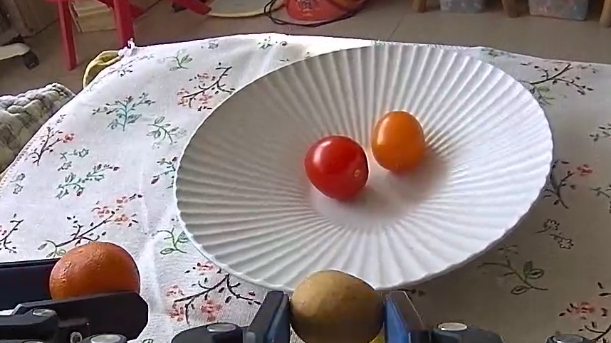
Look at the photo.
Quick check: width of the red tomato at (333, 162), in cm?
3.7cm
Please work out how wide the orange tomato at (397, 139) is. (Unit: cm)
3.1cm
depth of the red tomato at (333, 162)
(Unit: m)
0.290m
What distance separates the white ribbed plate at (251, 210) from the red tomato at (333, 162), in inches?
2.0in
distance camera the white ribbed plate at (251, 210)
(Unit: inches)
11.3in
